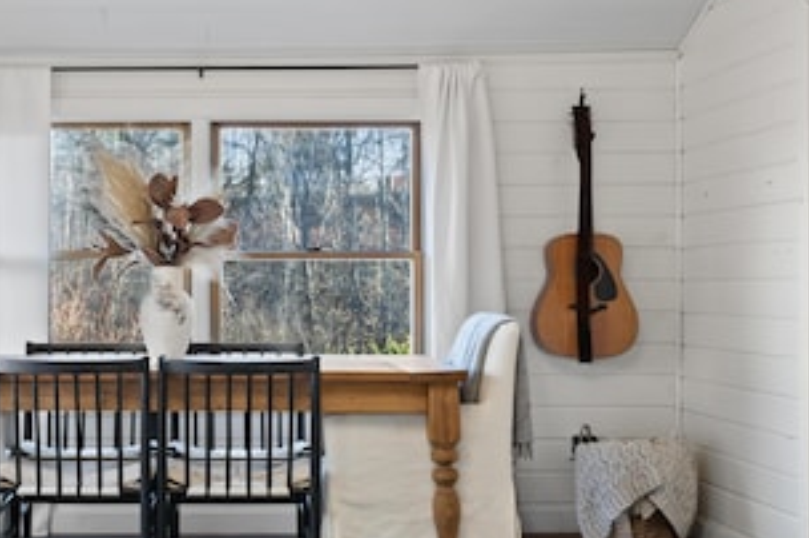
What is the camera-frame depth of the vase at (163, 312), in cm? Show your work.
Edge pixels: (165, 266), (165, 357)
Actual size across the line of sight ≈ 31.1 cm
Size in pixels = 357 − 266 = 91 px
Focal length ≈ 1440 px
Distance = focal length × actual size / size in pixels = 1440 × 31.1 / 91 = 492.1 cm
